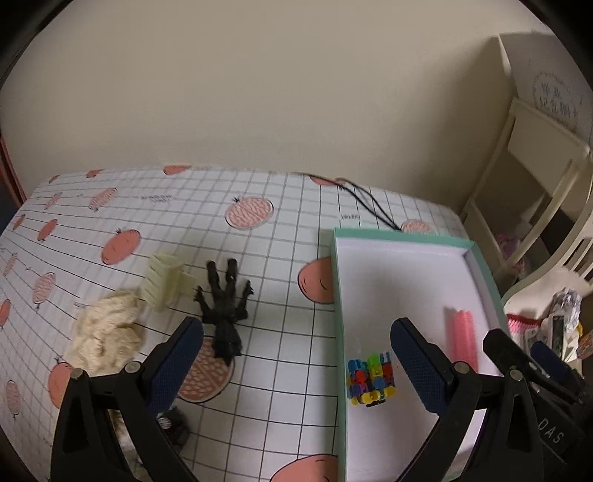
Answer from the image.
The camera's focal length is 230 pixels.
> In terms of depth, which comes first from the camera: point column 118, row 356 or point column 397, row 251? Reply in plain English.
It looks like point column 118, row 356 is nearer.
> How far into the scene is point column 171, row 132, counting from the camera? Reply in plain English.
Roughly 15.6 inches from the viewpoint.
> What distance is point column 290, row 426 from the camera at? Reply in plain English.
6.1 inches from the camera.
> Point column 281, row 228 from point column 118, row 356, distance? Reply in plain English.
Roughly 9.4 inches in a straight line.
